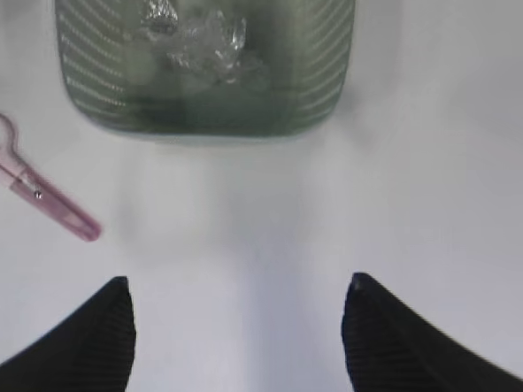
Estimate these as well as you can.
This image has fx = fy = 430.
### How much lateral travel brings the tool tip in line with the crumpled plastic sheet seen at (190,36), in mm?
Left by 29mm

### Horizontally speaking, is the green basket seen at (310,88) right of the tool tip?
Yes

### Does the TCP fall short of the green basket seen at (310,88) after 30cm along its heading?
No

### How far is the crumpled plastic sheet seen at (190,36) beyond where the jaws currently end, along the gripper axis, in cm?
23.2cm

